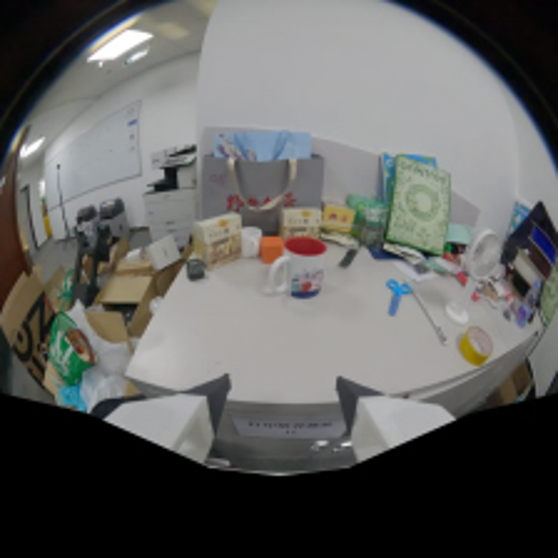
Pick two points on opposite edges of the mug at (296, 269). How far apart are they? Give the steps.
True size ≈ 11.6 cm
Opposite edges: (294, 294), (301, 237)
Size in pixels = √((301 − 294)² + (294 − 237)²) = 57 px
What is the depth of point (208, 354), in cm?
30.1
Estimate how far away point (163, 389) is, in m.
0.251
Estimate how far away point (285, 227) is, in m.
0.526
